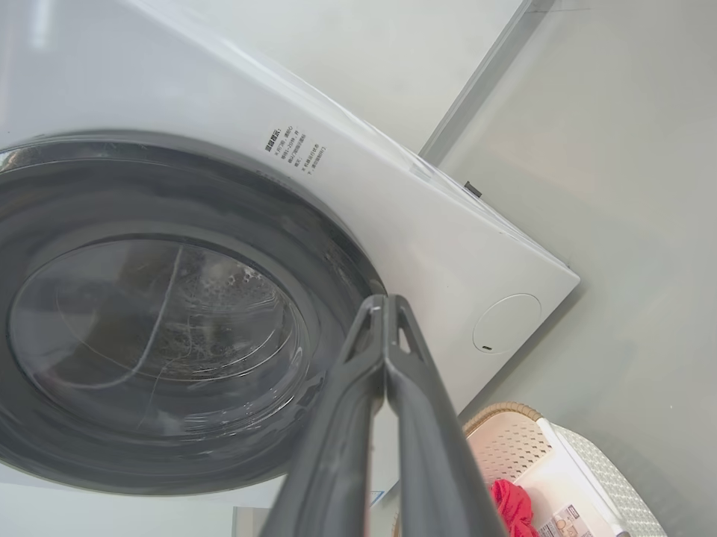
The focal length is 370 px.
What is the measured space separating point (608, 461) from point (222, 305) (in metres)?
0.500

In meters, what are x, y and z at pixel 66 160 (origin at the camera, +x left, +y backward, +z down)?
(0.227, -0.317, -0.084)

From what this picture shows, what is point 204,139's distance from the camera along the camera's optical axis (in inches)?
13.77

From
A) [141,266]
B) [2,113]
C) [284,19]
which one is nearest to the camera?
[2,113]

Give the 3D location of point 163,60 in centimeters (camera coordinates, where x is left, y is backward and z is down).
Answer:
(15.3, -32.1, -16.4)

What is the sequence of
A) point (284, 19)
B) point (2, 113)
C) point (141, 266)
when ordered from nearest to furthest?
point (2, 113) → point (141, 266) → point (284, 19)

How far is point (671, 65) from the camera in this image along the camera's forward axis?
1.866ft

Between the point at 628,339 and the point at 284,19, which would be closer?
the point at 628,339

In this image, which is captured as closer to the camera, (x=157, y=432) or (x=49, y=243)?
(x=49, y=243)

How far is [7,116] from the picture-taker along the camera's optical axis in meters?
0.318

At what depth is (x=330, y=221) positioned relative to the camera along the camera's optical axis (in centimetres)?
37.9

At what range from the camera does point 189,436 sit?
0.532 metres

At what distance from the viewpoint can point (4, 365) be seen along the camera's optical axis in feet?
1.369

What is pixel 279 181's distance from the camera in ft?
1.168

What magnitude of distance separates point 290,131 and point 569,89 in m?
0.690

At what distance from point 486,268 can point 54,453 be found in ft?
1.933

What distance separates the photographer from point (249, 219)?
37.1 centimetres

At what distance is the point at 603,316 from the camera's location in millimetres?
496

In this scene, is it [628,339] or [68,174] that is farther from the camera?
[628,339]

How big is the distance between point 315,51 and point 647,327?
854 millimetres

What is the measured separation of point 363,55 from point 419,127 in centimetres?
22.0

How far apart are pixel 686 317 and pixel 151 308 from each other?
0.653 metres

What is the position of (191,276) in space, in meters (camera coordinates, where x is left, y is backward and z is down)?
(0.196, -0.462, 0.010)
